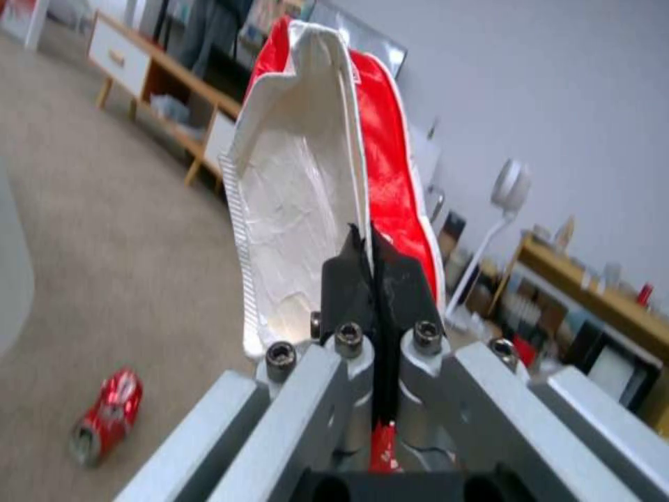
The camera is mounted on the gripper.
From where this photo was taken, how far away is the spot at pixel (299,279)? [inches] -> It's 6.4 inches away.
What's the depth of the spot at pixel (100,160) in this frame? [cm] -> Estimated at 142.8 centimetres.
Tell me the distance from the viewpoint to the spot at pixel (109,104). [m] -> 2.078 metres.
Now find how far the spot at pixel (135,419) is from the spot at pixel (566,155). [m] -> It comes to 4.299 metres.
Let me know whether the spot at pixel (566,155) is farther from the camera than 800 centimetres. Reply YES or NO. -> NO
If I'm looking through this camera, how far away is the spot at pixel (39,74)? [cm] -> Its depth is about 180.7 centimetres.
